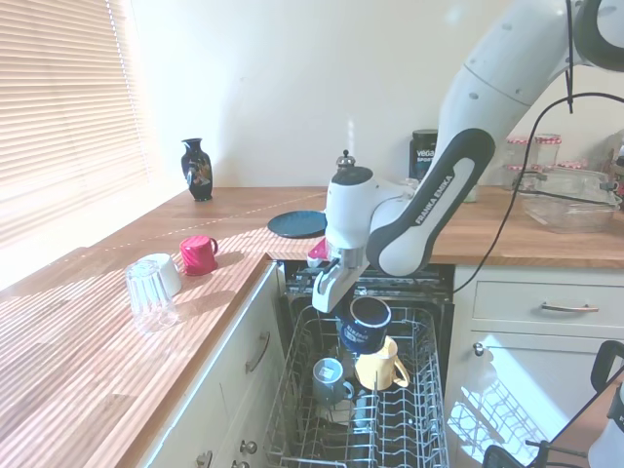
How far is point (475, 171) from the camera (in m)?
0.52
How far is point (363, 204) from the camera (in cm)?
64.9
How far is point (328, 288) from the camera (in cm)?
70.2
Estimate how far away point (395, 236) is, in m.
0.57
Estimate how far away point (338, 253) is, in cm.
71.2
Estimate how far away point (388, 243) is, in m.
0.58
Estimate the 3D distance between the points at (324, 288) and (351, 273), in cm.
8.7
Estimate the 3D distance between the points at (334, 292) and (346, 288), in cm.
5.3
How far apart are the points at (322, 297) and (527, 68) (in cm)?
47.3
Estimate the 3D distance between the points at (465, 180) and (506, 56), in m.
0.16
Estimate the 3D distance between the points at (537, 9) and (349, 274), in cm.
50.4
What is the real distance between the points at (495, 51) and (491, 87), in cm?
4.2
